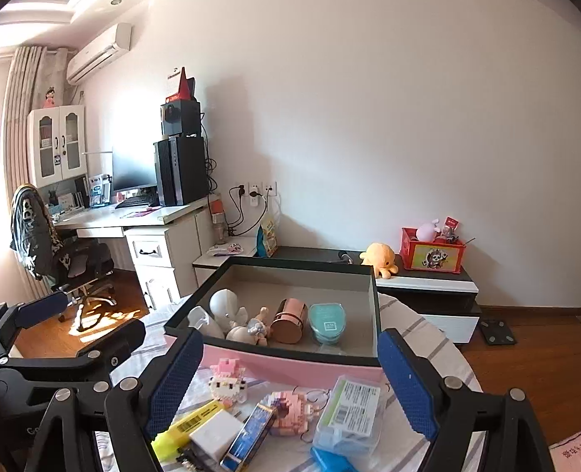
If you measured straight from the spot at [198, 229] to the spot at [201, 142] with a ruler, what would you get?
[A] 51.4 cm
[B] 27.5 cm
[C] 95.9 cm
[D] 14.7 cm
A
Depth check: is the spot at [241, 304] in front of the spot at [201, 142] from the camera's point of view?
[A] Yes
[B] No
A
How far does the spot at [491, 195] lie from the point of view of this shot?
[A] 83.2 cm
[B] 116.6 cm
B
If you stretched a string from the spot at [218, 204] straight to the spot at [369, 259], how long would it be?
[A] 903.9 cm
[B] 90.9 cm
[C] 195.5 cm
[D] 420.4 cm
B
